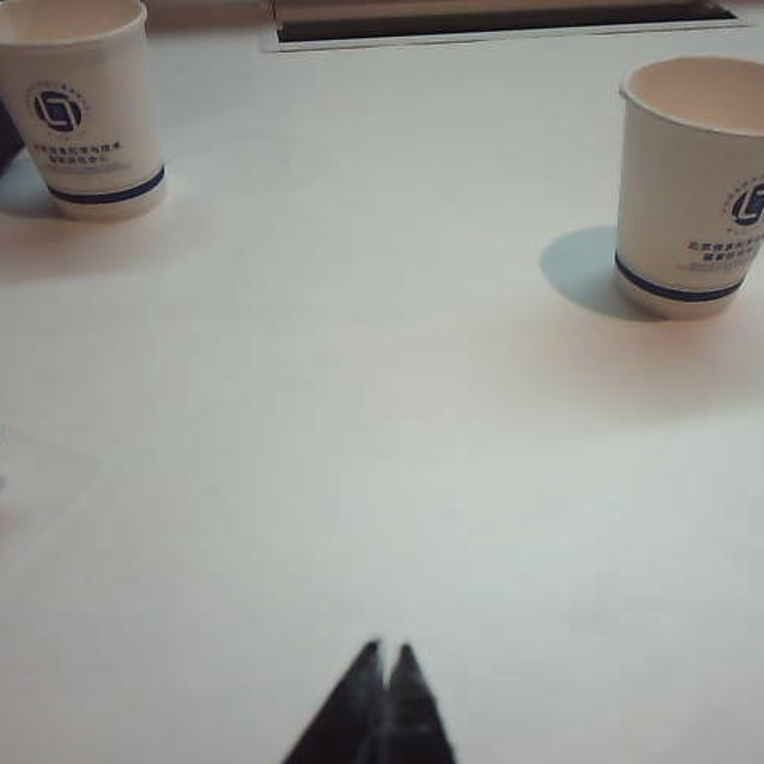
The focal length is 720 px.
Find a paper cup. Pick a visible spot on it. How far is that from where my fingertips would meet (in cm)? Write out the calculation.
Where the fingertips would meet: at (385, 673), depth ≈ 9.5 cm
Paper cup: at (720, 136), depth ≈ 24.2 cm
Ahead = object depth - fingertip depth = 24.2 - 9.5 = 14.7 cm
Right of the fingertips ≈ 9.7 cm
Down from the fingertips ≈ -12.0 cm
Distance = √(ahead² + right² + down²) = √(14.7² + 9.7² + (-12.0)²) = 21.3 cm
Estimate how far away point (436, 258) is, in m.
0.33
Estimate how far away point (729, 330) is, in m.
0.30
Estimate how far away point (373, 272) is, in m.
0.33
